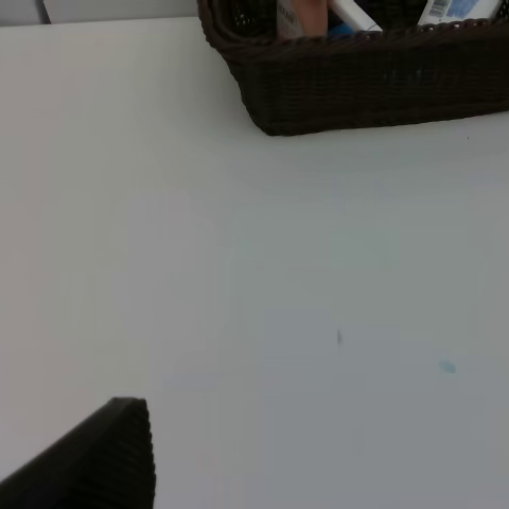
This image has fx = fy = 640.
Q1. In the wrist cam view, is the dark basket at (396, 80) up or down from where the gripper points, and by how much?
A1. Around 1.2cm up, I think.

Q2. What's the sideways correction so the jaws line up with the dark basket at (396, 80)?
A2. Approximately 4.1cm to the right.

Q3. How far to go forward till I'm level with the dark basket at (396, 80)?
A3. 37.7cm.

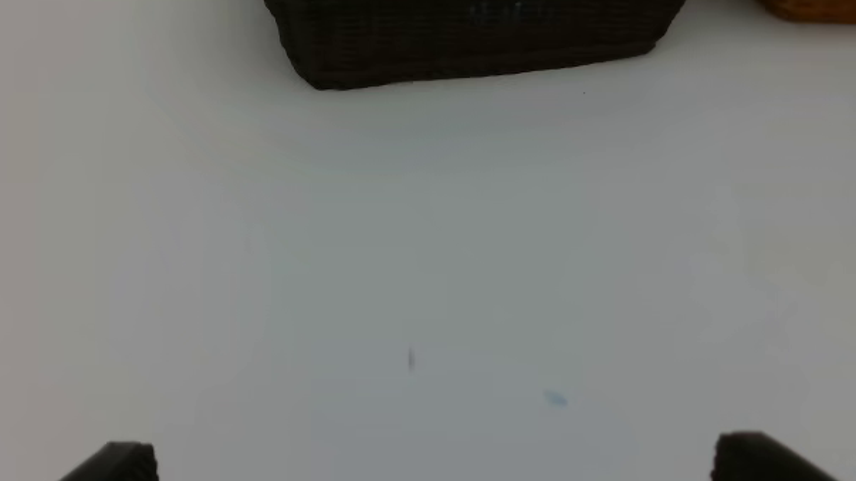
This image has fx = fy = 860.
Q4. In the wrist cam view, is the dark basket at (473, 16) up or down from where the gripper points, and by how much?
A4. Around 1.3cm up, I think.

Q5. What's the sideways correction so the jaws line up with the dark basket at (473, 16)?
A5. Approximately 3.3cm to the right.

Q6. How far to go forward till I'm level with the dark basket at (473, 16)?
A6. 37.6cm.

